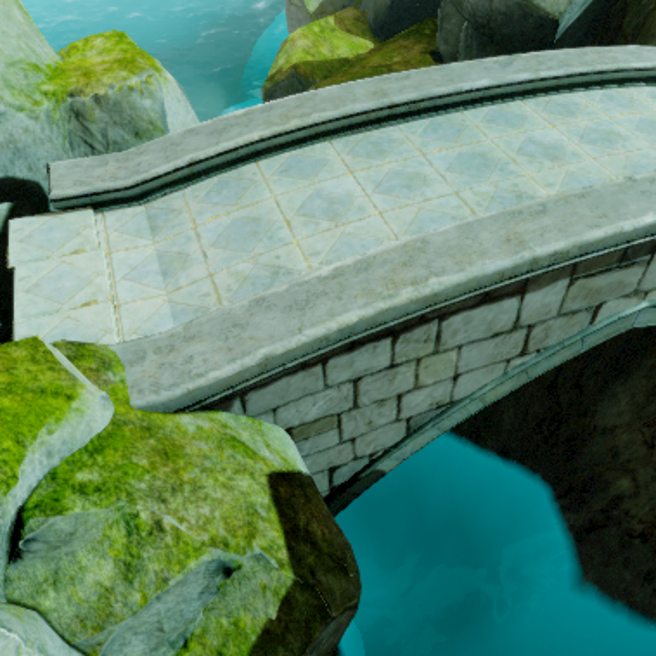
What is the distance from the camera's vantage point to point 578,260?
5009 mm

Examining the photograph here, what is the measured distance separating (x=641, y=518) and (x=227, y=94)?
39934mm

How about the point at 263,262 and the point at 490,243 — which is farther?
the point at 263,262

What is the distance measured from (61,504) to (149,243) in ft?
10.9

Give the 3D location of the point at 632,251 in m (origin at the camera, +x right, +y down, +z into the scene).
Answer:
(3.14, -0.78, 5.35)

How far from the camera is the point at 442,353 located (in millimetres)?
5475

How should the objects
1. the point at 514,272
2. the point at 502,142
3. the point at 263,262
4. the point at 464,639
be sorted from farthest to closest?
the point at 464,639 → the point at 502,142 → the point at 263,262 → the point at 514,272

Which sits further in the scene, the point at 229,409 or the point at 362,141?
the point at 362,141

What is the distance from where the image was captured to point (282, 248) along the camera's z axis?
5742 millimetres

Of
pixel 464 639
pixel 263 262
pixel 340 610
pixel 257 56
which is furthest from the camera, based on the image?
pixel 257 56

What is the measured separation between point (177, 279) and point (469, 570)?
10780 millimetres

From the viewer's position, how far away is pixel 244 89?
36.5 metres

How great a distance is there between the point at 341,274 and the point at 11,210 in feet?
14.1

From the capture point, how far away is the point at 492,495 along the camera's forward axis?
42.3ft

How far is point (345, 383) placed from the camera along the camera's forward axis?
528 cm

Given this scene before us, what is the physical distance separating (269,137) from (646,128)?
4786 mm

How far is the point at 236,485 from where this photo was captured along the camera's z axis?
14.4 ft

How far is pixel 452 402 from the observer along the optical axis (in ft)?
20.3

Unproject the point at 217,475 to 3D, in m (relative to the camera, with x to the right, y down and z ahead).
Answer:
(-0.82, 1.14, 4.36)

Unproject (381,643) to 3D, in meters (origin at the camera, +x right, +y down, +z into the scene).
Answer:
(1.25, 7.10, 12.04)

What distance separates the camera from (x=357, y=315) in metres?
4.49

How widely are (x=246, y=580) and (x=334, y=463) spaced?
7.28 feet

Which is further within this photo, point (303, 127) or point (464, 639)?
point (464, 639)
